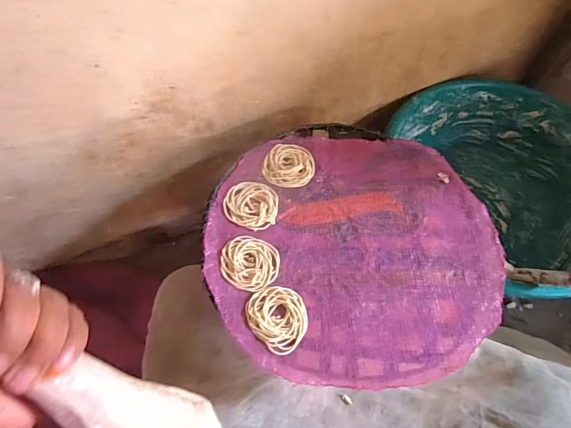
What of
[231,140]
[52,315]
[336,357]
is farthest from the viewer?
[231,140]

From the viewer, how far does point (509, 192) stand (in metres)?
0.891

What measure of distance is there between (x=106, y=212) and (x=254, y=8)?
0.389m

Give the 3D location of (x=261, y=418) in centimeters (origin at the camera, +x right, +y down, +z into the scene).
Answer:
(-3.0, 26.0, 51.3)

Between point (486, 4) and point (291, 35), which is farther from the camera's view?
point (486, 4)

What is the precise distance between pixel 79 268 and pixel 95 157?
248 millimetres

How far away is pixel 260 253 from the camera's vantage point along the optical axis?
0.502 meters

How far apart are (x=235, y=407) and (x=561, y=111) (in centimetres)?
81.5

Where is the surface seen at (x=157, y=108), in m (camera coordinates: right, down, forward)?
(-0.171, -0.141, 0.537)

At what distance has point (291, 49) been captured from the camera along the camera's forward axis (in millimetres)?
571

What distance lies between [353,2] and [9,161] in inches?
19.42

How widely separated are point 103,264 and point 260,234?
1.190 feet

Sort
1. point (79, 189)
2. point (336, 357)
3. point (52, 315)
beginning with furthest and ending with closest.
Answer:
point (79, 189), point (336, 357), point (52, 315)

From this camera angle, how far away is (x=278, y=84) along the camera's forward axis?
0.613m

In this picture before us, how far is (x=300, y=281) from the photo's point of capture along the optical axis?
0.490 meters

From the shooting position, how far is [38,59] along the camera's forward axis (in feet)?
1.374

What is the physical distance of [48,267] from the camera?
675 millimetres

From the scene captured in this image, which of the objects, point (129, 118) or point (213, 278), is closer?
point (213, 278)

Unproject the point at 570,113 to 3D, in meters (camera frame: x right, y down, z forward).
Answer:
(0.558, -0.197, 0.790)

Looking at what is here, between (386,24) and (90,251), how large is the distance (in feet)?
2.040

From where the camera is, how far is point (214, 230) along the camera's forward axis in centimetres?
51.4

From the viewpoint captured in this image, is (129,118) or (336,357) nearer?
(336,357)

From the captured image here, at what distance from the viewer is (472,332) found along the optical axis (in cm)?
46.1
